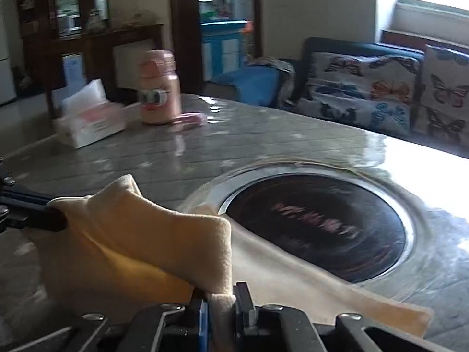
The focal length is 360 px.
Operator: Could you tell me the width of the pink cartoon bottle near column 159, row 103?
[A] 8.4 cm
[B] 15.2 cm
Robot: [A]
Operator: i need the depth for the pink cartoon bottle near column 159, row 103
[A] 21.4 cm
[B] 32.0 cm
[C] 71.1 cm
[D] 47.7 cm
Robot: [C]
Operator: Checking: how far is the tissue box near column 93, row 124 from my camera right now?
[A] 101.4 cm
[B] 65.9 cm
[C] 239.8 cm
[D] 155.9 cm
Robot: [B]
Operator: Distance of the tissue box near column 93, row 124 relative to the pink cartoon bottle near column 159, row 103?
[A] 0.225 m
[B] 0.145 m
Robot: [B]
